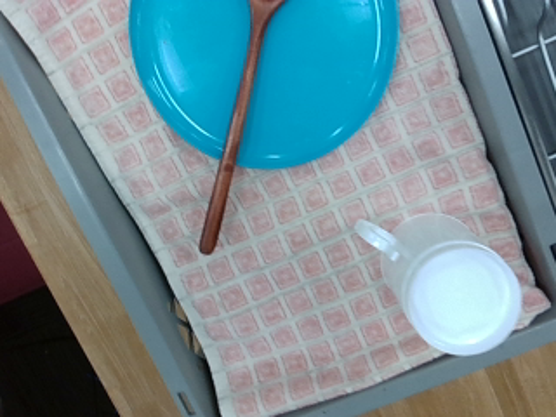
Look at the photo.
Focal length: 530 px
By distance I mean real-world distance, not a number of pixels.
Please estimate how far the spot at pixel <89, 393> lies from the spot at pixel <304, 278>. Answer in a sentence.
Answer:
Measured in 3D, the distance from the spot at pixel <89, 393> to the spot at pixel <304, 278> is 114.6 centimeters.
Roughly how far is the spot at pixel <256, 174> from the spot at pixel <478, 165> in the actual scene? Reply in plain English.
Answer:
Straight-line distance, the spot at pixel <256, 174> to the spot at pixel <478, 165>: 15.5 centimeters.
Which one's further back, the spot at pixel <256, 174> or the spot at pixel <89, 393>? Answer in a sentence.
Answer:
Between the spot at pixel <89, 393> and the spot at pixel <256, 174>, the one that lies farther from the camera is the spot at pixel <89, 393>.
Calculate the distance from the spot at pixel <426, 379> to the spot at pixel <301, 167>. Answer in a sentence.
Answer:
A string stretched from the spot at pixel <426, 379> to the spot at pixel <301, 167> would measure 17.6 centimeters.
